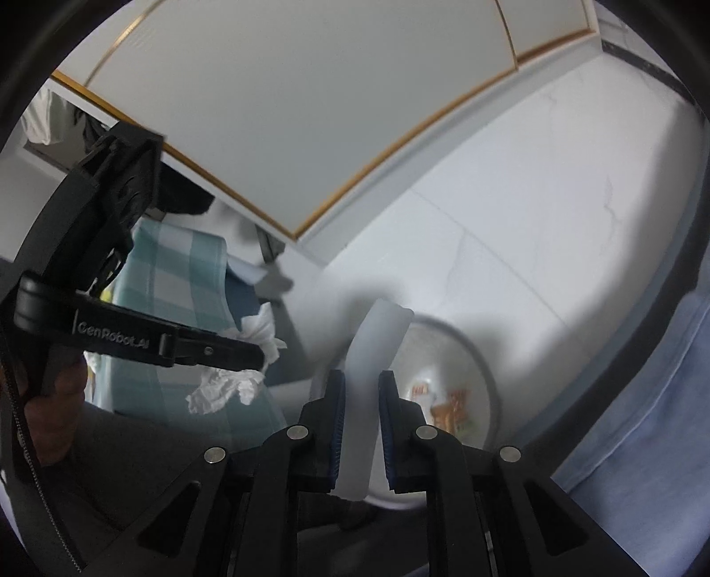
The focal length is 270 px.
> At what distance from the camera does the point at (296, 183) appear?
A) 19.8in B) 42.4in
A)
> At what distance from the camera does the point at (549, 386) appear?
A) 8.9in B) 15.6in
B)
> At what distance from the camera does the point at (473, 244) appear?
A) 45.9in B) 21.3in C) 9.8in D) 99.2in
B)
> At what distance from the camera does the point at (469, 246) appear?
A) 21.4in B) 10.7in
A)
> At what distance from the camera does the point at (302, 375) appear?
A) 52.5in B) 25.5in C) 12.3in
B)
